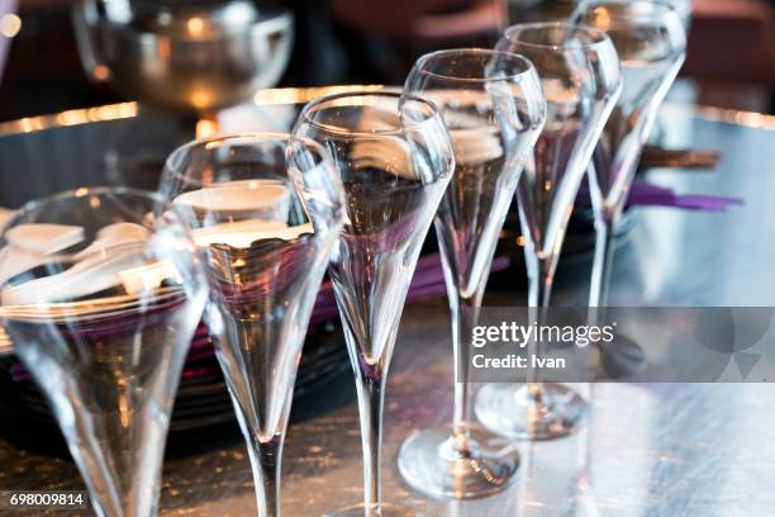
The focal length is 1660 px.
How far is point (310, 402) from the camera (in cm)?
85.6
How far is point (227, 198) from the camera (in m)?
0.705
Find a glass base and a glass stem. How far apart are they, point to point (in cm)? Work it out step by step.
Glass base: at (456, 465), depth ≈ 81.8 cm
Glass stem: at (461, 363), depth ≈ 81.5 cm
Offset in the image plane ≈ 5.1 cm
Depth offset = 81.8 - 81.5 = 0.3 cm
Straight-line distance = √(offset in the image plane² + depth offset²) = √(5.1² + 0.3²) = 5.1 cm
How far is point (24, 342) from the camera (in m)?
0.621
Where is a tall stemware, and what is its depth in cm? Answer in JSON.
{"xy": [471, 238], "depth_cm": 78.3}
